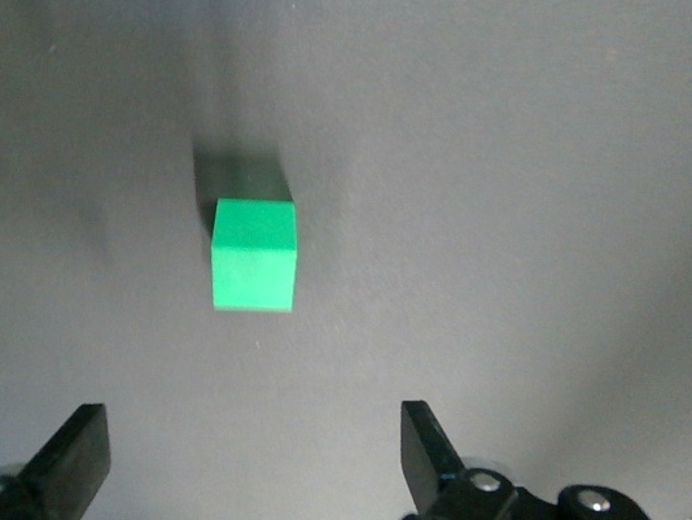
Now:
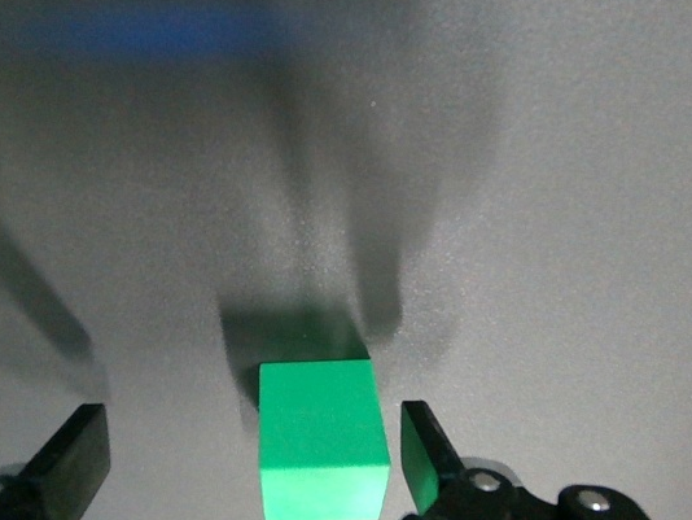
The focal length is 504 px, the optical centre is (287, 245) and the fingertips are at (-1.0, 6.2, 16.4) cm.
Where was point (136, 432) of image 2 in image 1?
[126, 253]
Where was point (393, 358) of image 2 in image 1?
[309, 203]
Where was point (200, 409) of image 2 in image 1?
[172, 235]
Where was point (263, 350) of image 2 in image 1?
[220, 186]
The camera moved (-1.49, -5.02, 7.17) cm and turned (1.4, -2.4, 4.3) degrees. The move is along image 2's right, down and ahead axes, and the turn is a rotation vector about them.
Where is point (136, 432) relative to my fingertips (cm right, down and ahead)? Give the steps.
Match in image 1: (126, 253)
Lens distortion: small
Corrected for the turn = (126, 253) rotated by (-1.4, 2.4, -4.3) degrees = (150, 276)
Disparity in y = 276 - 432 = -156 px
Pixels from centre = 276 - 245 = 31 px
Depth = (focal length * move down - pixels from centre * move ahead) / disparity = (504 * (-5.02) - 31 * 7.17) / (-156) = (-2530.08 - 222.27) / (-156) = -2752.35 / (-156) = 17.6 cm
Right of the camera = (x - centre x) * depth / focal length = (136 - 287) * 17.6 / 504 = -5.3 cm
Down from the camera = (y - centre y) * depth / focal length = (432 - 245) * 17.6 / 504 = 6.5 cm
From the fingertips = (right, down, depth) - fingertips = (-5.3, 6.5, 17.6) - (-1.0, 6.2, 16.4) = (-4.3, 0.3, 1.2) cm
Would closing now pinch that exact spot? maybe
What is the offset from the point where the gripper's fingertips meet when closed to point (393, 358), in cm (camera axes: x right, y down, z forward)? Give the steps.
Match in image 1: (309, 203)
Lens distortion: small
Corrected for the turn = (309, 203) rotated by (-1.4, 2.4, -4.3) degrees = (327, 213)
Disparity in y = 213 - 358 = -145 px
Pixels from centre = 213 - 245 = -32 px
Depth = (focal length * move down - pixels from centre * move ahead) / disparity = (504 * (-5.02) - (-32) * 7.17) / (-145) = (-2530.08 - (-229.44)) / (-145) = -2300.64 / (-145) = 15.9 cm
Right of the camera = (x - centre x) * depth / focal length = (393 - 287) * 15.9 / 504 = 3.3 cm
Down from the camera = (y - centre y) * depth / focal length = (358 - 245) * 15.9 / 504 = 3.6 cm
From the fingertips = (right, down, depth) - fingertips = (3.3, 3.6, 15.9) - (-1.0, 6.2, 16.4) = (4.3, -2.6, -0.5) cm
Would closing now pinch that exact spot? no
